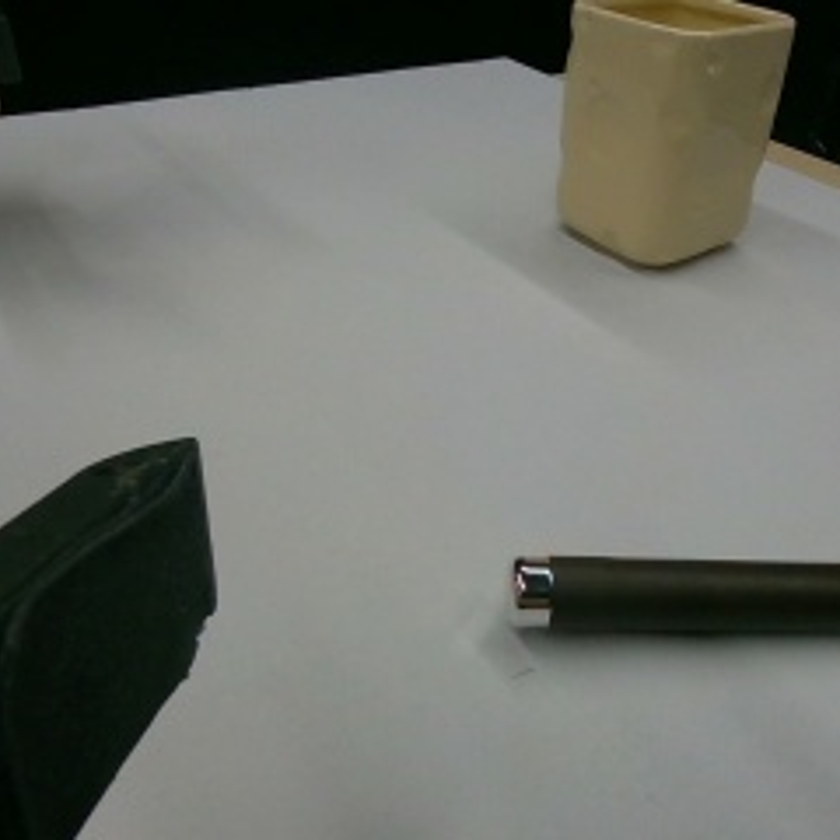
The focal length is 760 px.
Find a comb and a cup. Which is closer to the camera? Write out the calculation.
Comb: at (579, 593), depth: about 19.2 cm
Cup: at (677, 64), depth: about 31.0 cm
Depths: 19.2 < 31.0
Answer: comb
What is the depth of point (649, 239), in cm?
35.9
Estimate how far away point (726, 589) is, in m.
0.196
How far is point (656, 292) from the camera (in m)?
0.359
